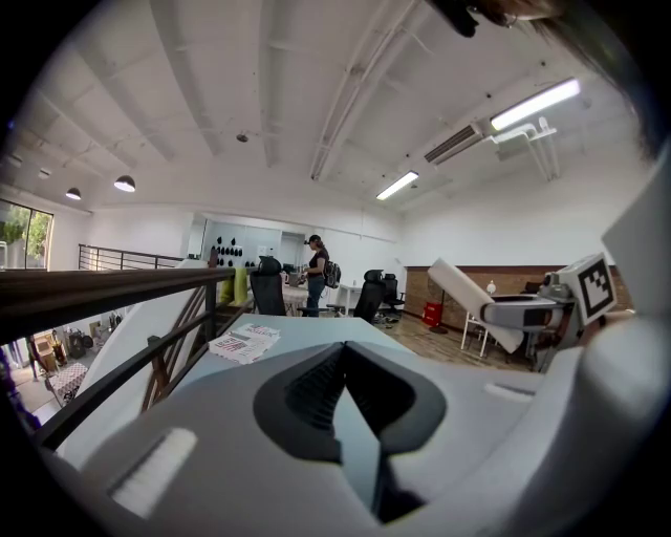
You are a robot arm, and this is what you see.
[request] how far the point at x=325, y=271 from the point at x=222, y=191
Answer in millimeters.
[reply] I get 3096 mm.
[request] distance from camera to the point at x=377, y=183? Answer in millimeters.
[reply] I'd say 3515 mm.
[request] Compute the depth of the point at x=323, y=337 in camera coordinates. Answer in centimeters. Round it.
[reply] Somewhere near 71 cm.
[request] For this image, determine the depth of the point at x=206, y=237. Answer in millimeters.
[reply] Approximately 3967 mm.
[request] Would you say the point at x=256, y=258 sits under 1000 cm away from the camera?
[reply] Yes.
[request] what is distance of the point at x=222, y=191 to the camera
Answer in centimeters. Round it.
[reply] The depth is 294 cm.
